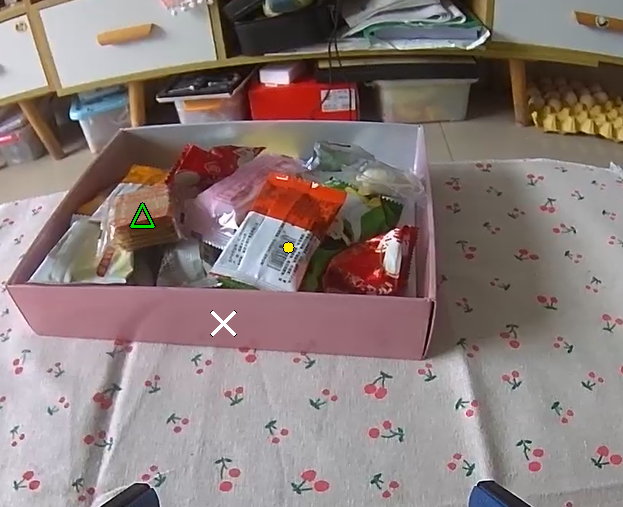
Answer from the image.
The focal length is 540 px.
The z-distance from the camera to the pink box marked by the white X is 0.28 meters.
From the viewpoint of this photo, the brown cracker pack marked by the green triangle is 0.30 meters away.
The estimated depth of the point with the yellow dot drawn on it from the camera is 0.29 meters.
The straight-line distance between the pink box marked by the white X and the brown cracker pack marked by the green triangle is 0.08 meters.
